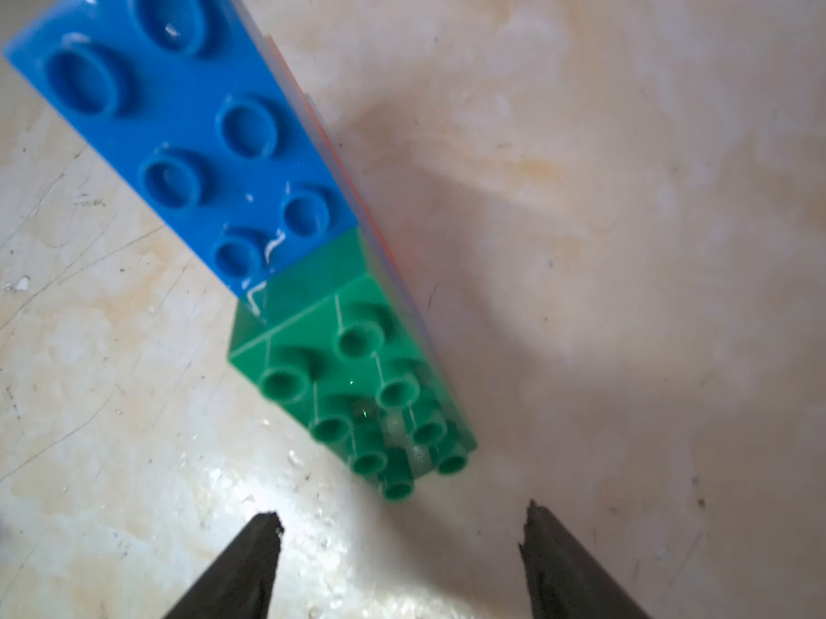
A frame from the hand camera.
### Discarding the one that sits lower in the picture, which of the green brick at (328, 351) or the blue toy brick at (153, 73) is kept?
The blue toy brick.

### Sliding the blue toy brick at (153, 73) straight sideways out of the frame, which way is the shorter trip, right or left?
Left.

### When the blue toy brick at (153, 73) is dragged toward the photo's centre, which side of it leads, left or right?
Right.

